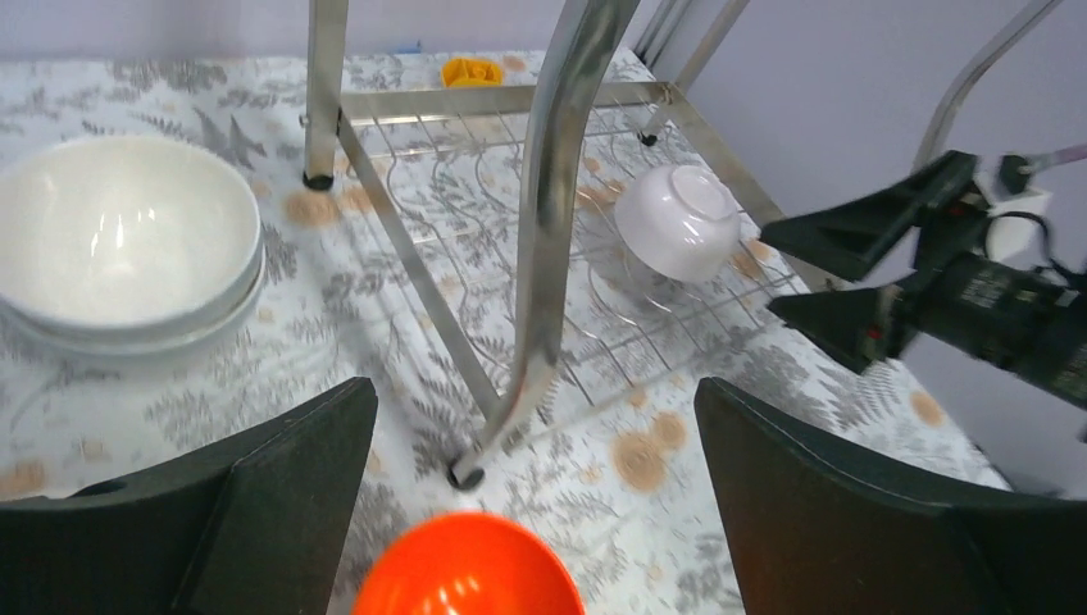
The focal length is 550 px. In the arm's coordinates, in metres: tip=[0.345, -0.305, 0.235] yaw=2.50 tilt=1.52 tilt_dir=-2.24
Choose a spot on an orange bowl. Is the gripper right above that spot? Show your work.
Orange bowl: at (469, 566)
Spot straight below the gripper: (429, 525)
Offset right in the picture: about 0.025 m
Offset up in the picture: about -0.014 m
Picture right, in the arm's axes = (cos(yaw), sin(yaw)) = (cos(2.50), sin(2.50)) = (-0.801, 0.598)
Picture up, in the arm's axes = (-sin(yaw), cos(yaw)) = (-0.598, -0.801)
Move = offset right * picture right + offset up * picture up = 0.025 * (-0.801, 0.598) + (-0.014) * (-0.598, -0.801) = (-0.012, 0.026) m
Goal = tip + move = (0.345, -0.305) + (-0.012, 0.026) = (0.333, -0.279) m
Distance to move = sqrt((-0.012)^2 + 0.026^2) = 0.029 m
Lined up (within 0.02 m)? 0.029 >= 0.02, so no
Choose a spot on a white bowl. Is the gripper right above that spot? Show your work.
White bowl: at (677, 208)
Spot straight below the gripper: (429, 525)
Offset right in the picture: about 0.162 m
Offset up in the picture: about 0.253 m
Picture right, in the arm's axes = (cos(yaw), sin(yaw)) = (cos(2.50), sin(2.50)) = (-0.801, 0.598)
Picture up, in the arm's axes = (-sin(yaw), cos(yaw)) = (-0.598, -0.801)
Move = offset right * picture right + offset up * picture up = 0.162 * (-0.801, 0.598) + 0.253 * (-0.598, -0.801) = (-0.281, -0.106) m
Goal = tip + move = (0.345, -0.305) + (-0.281, -0.106) = (0.064, -0.411) m
Distance to move = sqrt((-0.281)^2 + (-0.106)^2) = 0.300 m
Lined up (within 0.02 m)? 0.300 >= 0.02, so no
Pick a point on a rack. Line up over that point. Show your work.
Rack: at (492, 137)
Spot straight below the gripper: (429, 525)
Offset right in the picture: about 0.029 m
Offset up in the picture: about 0.395 m
Picture right, in the arm's axes = (cos(yaw), sin(yaw)) = (cos(2.50), sin(2.50)) = (-0.801, 0.598)
Picture up, in the arm's axes = (-sin(yaw), cos(yaw)) = (-0.598, -0.801)
Move = offset right * picture right + offset up * picture up = 0.029 * (-0.801, 0.598) + 0.395 * (-0.598, -0.801) = (-0.259, -0.299) m
Goal = tip + move = (0.345, -0.305) + (-0.259, -0.299) = (0.086, -0.604) m
Distance to move = sqrt((-0.259)^2 + (-0.299)^2) = 0.396 m
Lined up to begin with (within 0.02 m)? 0.396 >= 0.02, so no
